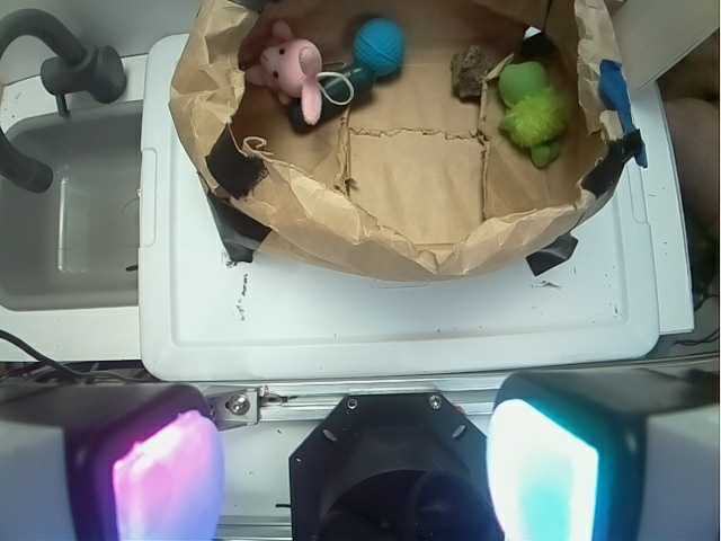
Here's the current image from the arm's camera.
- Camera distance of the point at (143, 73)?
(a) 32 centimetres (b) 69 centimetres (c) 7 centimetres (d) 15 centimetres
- a
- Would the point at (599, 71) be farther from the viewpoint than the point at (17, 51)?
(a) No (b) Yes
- a
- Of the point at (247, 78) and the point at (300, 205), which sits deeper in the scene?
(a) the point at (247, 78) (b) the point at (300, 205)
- a
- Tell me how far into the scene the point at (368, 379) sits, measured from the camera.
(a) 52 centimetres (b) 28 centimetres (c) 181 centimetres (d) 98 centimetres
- b
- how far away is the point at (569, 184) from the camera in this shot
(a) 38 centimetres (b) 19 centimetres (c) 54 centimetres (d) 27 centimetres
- d
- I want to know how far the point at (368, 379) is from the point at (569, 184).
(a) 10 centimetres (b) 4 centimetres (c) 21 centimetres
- c
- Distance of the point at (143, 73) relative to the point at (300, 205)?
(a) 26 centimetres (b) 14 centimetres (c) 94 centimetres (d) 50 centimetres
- a
